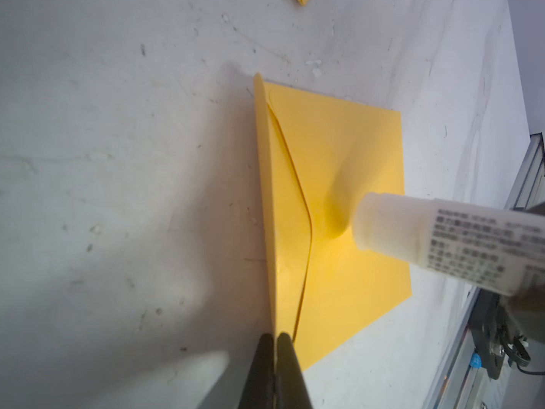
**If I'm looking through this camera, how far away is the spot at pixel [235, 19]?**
Roughly 9.6 centimeters.

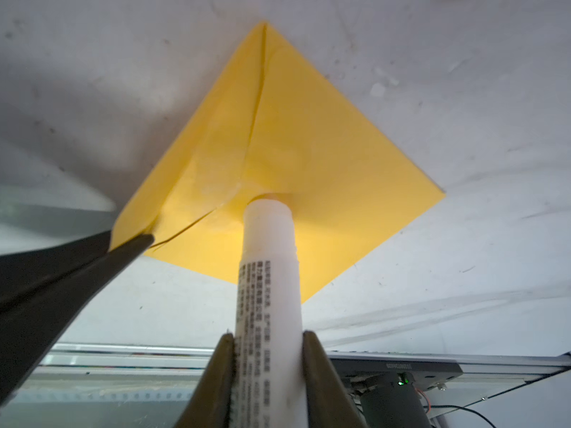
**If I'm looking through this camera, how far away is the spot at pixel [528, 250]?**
Roughly 17.0 centimeters.

